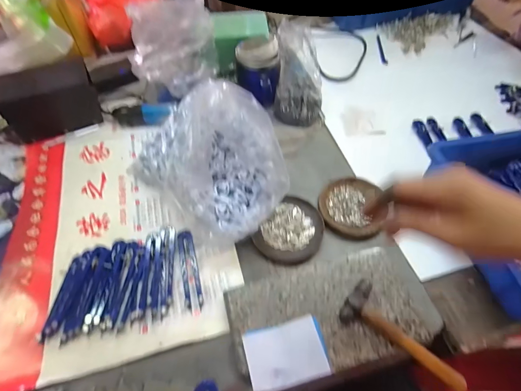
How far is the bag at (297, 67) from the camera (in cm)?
63.4
